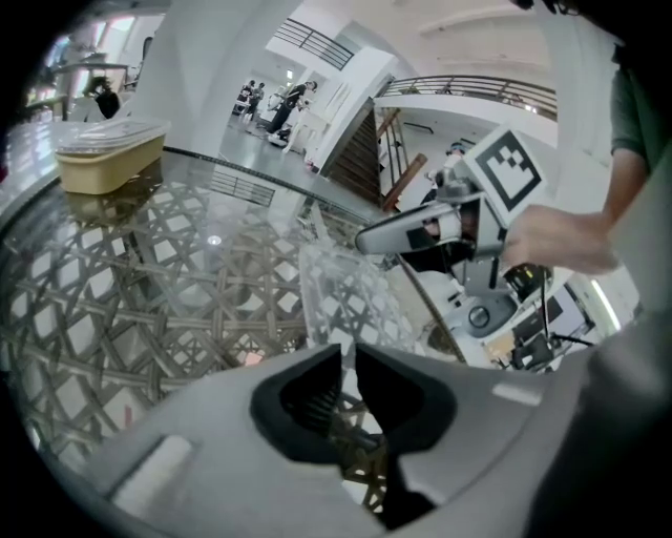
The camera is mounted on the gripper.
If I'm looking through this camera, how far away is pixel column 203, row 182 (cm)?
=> around 17.4 cm
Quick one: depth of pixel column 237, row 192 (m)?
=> around 0.207 m
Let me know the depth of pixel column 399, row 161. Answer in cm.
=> around 286.9 cm
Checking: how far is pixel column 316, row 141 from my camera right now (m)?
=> around 2.131 m
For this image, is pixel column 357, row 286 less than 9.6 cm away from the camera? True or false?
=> false
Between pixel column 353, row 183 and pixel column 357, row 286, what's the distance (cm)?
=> around 277.4 cm
